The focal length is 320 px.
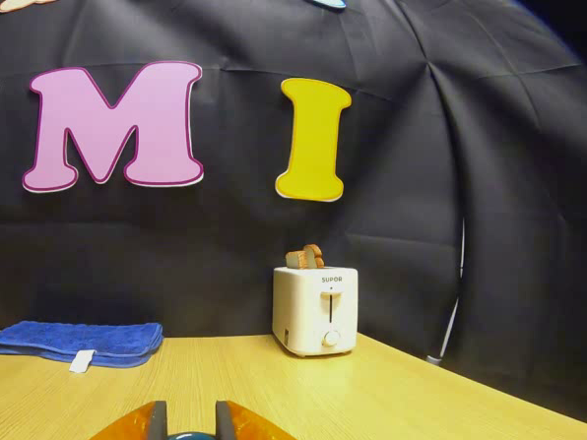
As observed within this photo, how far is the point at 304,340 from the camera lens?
0.51 meters

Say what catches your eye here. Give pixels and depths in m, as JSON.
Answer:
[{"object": "cream toaster", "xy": [313, 309], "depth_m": 0.511}, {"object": "folded blue towel", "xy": [75, 342], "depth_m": 0.447}, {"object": "table", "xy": [403, 426], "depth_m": 0.261}]

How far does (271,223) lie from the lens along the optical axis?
0.69m

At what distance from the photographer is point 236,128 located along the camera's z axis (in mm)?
645

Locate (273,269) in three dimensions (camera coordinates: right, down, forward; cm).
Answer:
(-4.4, 12.6, 70.8)

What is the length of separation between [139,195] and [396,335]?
2.206 ft

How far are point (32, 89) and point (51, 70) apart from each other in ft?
0.22

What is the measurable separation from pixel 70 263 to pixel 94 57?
54.4cm

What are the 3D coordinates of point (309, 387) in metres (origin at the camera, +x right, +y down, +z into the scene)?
(0.039, 0.255, 0.383)

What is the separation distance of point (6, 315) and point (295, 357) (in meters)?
0.66

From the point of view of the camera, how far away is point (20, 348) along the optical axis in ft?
1.23

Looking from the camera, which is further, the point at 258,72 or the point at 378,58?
the point at 378,58

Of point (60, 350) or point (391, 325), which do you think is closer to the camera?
point (60, 350)

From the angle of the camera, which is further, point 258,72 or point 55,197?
point 258,72

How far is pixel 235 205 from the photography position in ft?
2.16

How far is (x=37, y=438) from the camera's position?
0.15 metres

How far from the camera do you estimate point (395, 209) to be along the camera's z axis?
0.70m

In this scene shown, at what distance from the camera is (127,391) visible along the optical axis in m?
0.32
